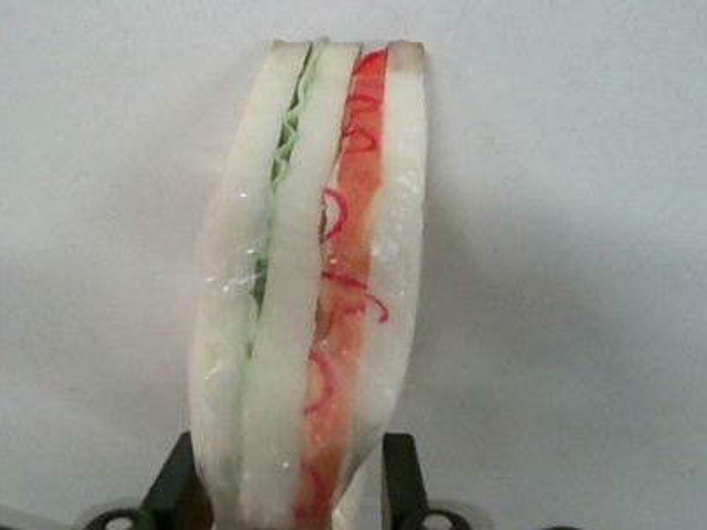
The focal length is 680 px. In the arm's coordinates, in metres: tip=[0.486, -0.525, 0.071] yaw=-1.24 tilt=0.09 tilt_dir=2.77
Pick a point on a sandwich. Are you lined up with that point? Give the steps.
Sandwich: at (313, 293)
Where the gripper would land: (299, 465)
Offset right in the picture: about 0.006 m
Offset up in the picture: about 0.048 m
Picture right, in the arm's axes = (cos(yaw), sin(yaw)) = (cos(-1.24), sin(-1.24)) = (0.325, -0.946)
Picture up, in the arm's axes = (-sin(yaw), cos(yaw)) = (0.946, 0.325)
Move = offset right * picture right + offset up * picture up = 0.006 * (0.325, -0.946) + 0.048 * (0.946, 0.325) = (0.047, 0.010) m
Goal = tip + move = (0.486, -0.525) + (0.047, 0.010) = (0.533, -0.515) m
Length of the move = sqrt(0.047^2 + 0.010^2) = 0.048 m
Lined up (within 0.02 m)? 0.048 >= 0.02, so no
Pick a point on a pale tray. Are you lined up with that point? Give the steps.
Pale tray: at (662, 169)
Where the gripper would land: (299, 465)
Offset right in the picture: about 0.104 m
Offset up in the picture: about 0.064 m
Picture right, in the arm's axes = (cos(yaw), sin(yaw)) = (cos(-1.24), sin(-1.24)) = (0.325, -0.946)
Picture up, in the arm's axes = (-sin(yaw), cos(yaw)) = (0.946, 0.325)
Move = offset right * picture right + offset up * picture up = 0.104 * (0.325, -0.946) + 0.064 * (0.946, 0.325) = (0.094, -0.078) m
Goal = tip + move = (0.486, -0.525) + (0.094, -0.078) = (0.580, -0.603) m
Length of the move = sqrt(0.094^2 + (-0.078)^2) = 0.122 m
Lined up (within 0.02 m)? 0.122 >= 0.02, so no
